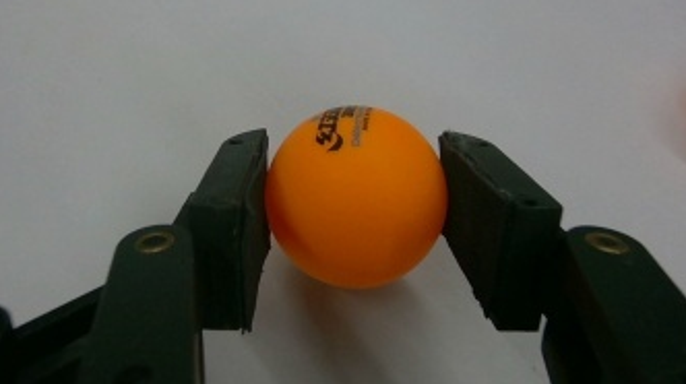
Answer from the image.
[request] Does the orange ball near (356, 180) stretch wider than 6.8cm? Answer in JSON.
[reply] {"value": false}
